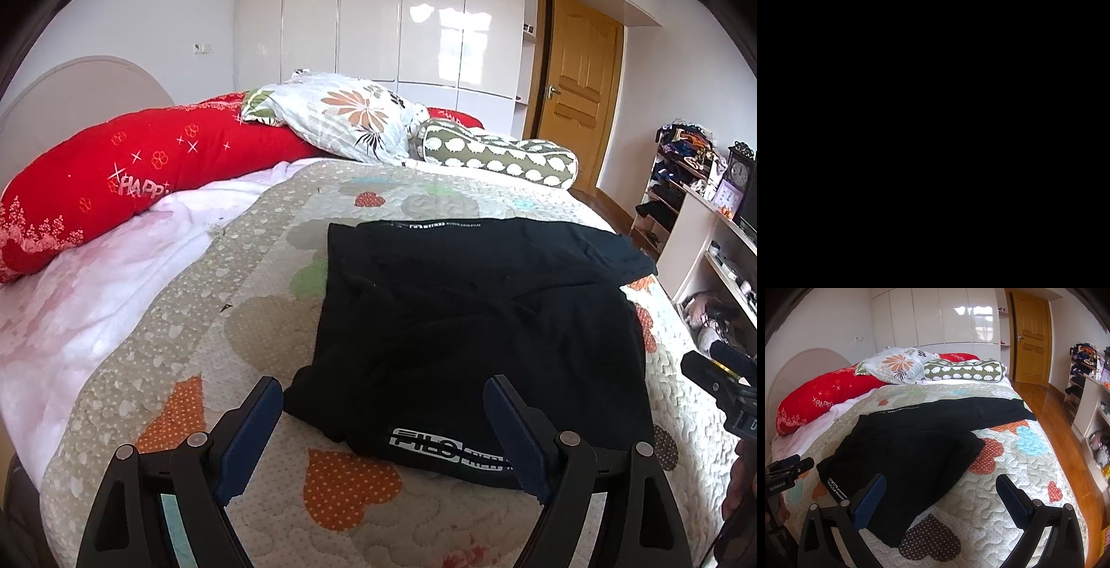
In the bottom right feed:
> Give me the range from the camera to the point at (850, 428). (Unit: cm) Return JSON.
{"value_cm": 38.0}
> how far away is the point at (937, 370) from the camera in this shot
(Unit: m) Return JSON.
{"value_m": 0.615}
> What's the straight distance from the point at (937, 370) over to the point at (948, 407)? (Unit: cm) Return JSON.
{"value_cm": 34.8}
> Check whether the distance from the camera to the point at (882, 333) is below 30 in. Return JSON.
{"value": false}
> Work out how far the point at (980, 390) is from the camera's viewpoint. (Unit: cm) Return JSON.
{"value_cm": 48.7}
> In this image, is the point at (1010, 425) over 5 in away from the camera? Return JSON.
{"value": true}
